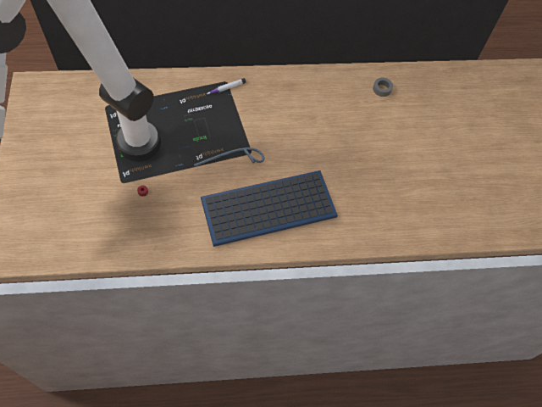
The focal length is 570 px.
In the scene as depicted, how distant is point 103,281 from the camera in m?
1.003

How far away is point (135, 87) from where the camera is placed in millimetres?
1213

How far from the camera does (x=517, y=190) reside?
1412 millimetres

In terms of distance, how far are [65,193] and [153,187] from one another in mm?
207

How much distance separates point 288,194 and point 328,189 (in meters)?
0.104

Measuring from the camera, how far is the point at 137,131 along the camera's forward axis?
4.345ft

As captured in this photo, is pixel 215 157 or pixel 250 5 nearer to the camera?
pixel 215 157

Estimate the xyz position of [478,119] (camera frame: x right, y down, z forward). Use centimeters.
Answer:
(55.1, -22.4, 151.4)

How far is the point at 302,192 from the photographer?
1.358 meters

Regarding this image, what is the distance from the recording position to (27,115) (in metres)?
1.444

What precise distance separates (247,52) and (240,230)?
0.893m

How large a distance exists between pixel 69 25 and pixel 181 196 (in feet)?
1.630

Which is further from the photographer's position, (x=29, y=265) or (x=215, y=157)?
(x=215, y=157)

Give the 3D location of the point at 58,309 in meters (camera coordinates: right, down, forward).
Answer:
(-0.401, 0.199, 1.069)

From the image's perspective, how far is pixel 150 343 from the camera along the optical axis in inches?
52.19

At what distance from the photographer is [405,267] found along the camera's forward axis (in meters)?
1.047
